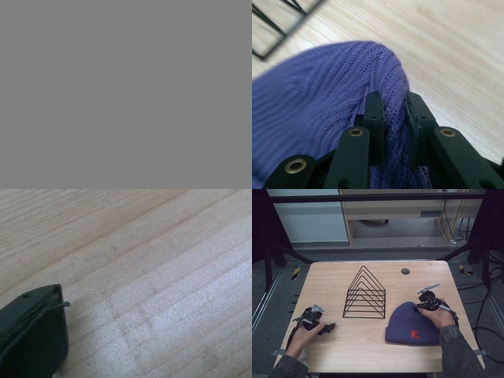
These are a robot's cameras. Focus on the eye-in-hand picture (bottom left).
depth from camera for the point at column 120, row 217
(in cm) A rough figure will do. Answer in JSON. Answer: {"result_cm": 12}
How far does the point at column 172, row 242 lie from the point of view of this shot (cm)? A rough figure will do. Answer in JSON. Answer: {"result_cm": 11}
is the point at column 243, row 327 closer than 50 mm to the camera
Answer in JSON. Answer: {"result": false}
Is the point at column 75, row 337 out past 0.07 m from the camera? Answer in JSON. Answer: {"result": true}
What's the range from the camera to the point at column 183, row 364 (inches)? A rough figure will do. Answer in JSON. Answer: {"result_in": 4}
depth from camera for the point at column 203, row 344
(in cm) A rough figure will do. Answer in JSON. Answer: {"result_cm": 10}
